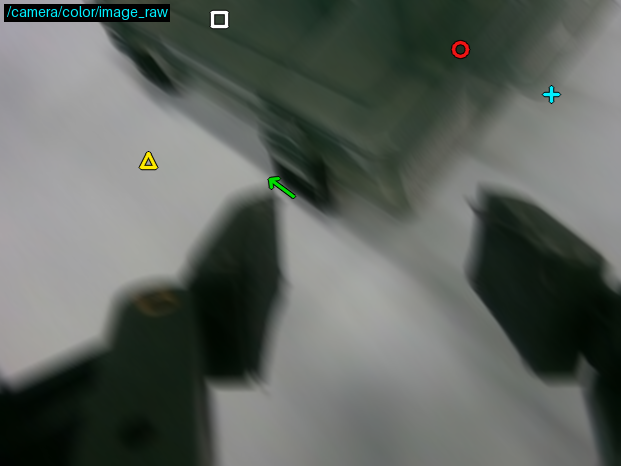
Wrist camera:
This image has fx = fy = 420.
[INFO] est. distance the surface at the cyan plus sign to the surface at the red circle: 5.7 cm.
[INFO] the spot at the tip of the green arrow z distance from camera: 17.7 cm.
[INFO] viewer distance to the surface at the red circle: 11.4 cm.
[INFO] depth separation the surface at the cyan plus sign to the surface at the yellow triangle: 6.2 cm.
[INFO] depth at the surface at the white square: 16.4 cm.
